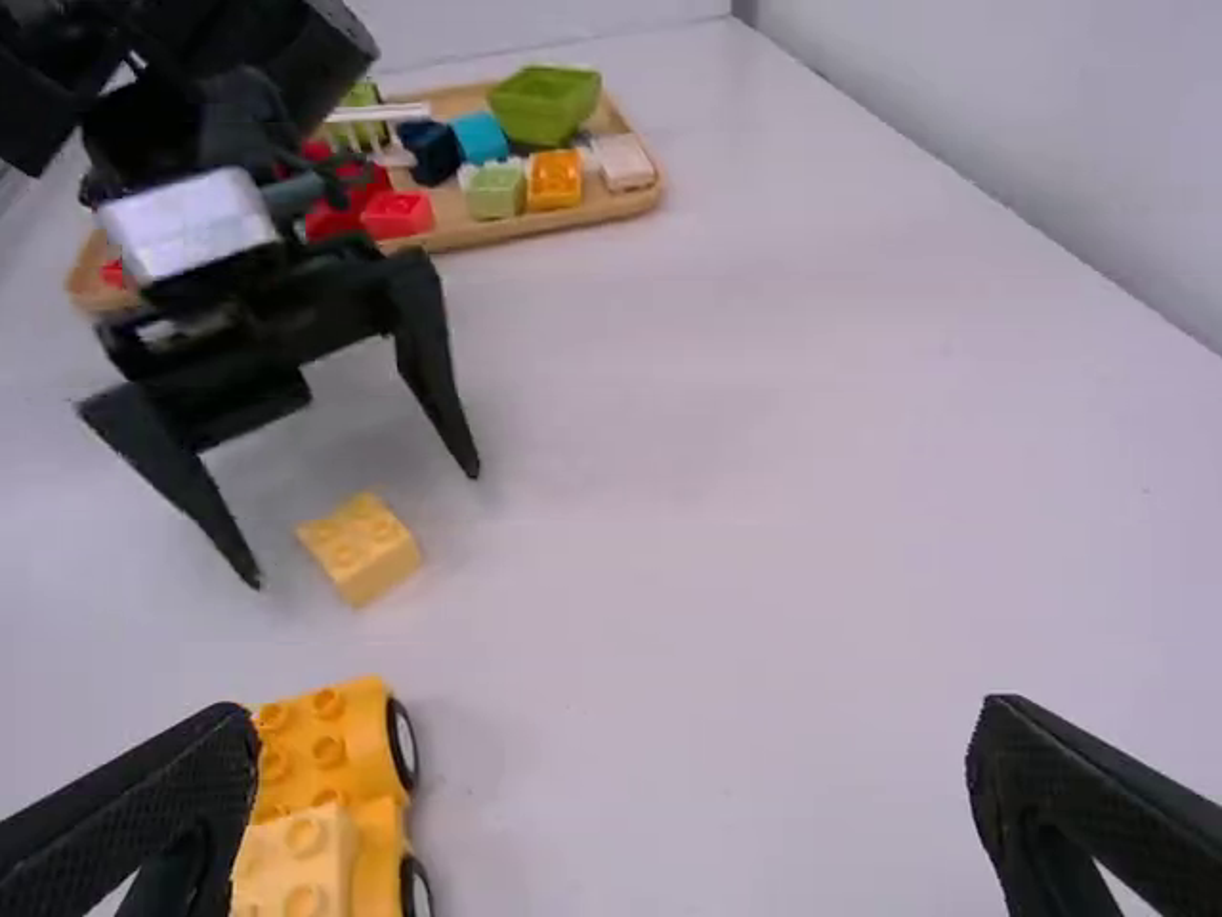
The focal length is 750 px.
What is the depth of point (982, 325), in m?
0.379
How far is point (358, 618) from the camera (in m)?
0.280
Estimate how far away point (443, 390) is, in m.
0.286
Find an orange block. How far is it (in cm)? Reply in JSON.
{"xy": [556, 182], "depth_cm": 48.0}
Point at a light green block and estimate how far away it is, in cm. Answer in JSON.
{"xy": [493, 188], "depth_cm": 47.3}
